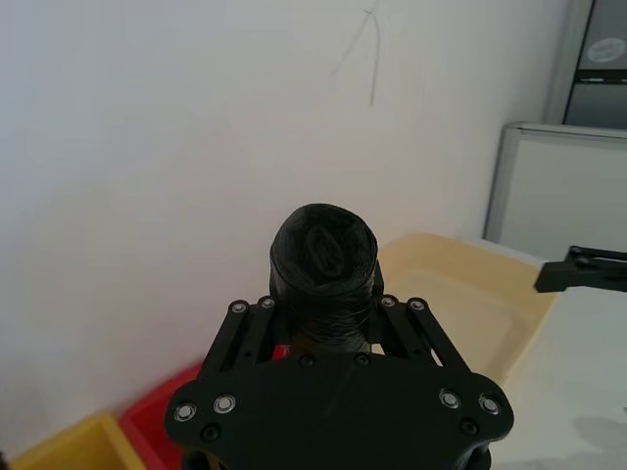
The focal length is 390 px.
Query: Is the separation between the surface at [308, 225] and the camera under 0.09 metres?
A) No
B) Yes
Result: A)
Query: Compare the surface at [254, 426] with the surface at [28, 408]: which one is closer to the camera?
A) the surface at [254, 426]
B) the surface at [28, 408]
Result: A)
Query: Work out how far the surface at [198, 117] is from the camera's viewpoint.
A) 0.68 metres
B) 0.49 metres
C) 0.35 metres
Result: C)
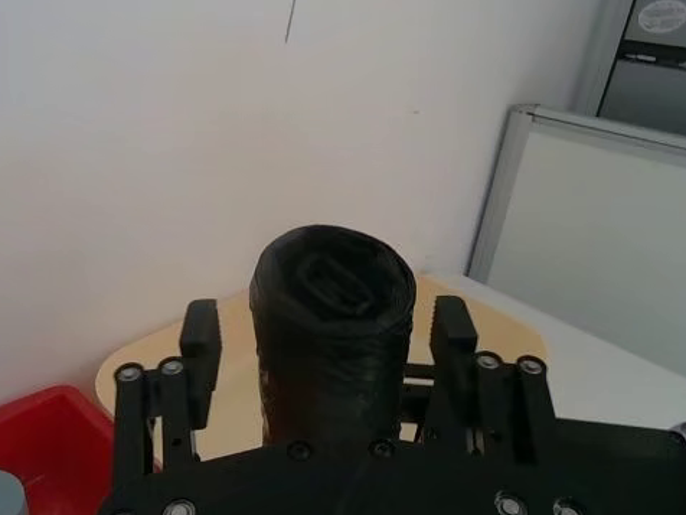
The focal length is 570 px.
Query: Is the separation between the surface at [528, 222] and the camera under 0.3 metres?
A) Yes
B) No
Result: B)
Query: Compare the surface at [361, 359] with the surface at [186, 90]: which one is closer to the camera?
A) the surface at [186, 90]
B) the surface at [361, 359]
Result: B)
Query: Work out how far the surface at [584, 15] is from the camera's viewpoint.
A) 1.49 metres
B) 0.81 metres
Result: B)
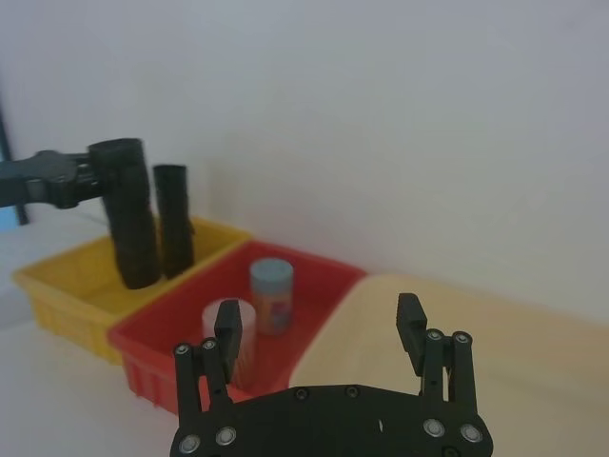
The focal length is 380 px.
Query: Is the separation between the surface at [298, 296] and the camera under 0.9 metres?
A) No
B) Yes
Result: B)
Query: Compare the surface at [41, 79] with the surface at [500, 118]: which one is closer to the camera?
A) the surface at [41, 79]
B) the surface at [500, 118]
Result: B)
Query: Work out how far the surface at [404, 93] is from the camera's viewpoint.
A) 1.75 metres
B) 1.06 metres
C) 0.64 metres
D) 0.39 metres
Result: D)
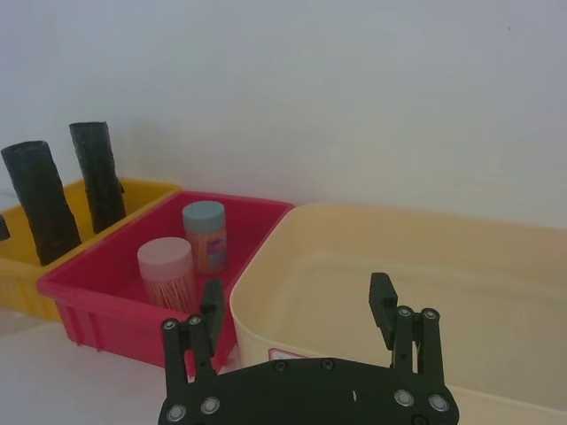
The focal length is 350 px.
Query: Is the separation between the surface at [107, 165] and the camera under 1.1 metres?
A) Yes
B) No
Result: A)
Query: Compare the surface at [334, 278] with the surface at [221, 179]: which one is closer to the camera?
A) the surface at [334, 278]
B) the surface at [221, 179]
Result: A)
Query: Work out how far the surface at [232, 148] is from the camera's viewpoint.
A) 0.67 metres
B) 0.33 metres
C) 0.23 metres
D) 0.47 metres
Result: D)
